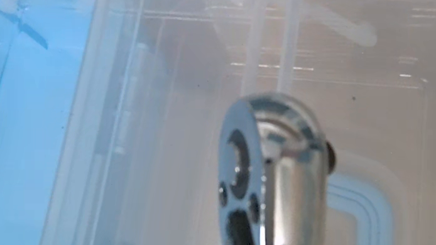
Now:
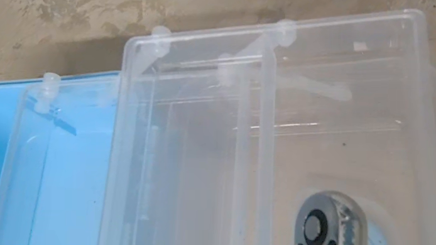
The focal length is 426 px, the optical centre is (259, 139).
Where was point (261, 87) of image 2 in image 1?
[283, 2]
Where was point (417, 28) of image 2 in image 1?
out of view
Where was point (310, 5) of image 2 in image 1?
out of view
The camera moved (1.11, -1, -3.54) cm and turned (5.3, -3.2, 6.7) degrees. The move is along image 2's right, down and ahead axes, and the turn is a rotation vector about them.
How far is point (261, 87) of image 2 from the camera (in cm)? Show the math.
In image 1: (283, 2)
Lens distortion: small, but non-square pixels can throw off triangulation
Depth ≈ 18.2 cm
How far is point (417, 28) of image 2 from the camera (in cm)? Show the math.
In image 1: out of view, so can't triangulate
Depth ≈ 16.0 cm
